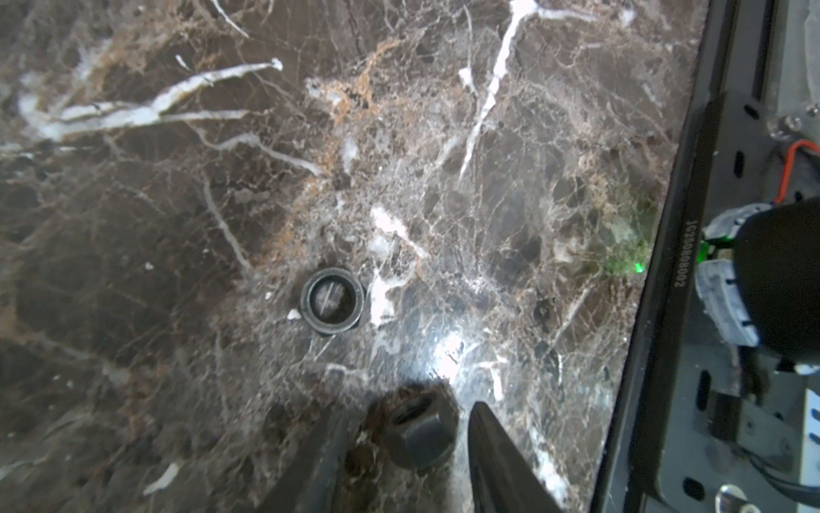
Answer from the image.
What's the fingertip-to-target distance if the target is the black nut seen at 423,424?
1.1 cm
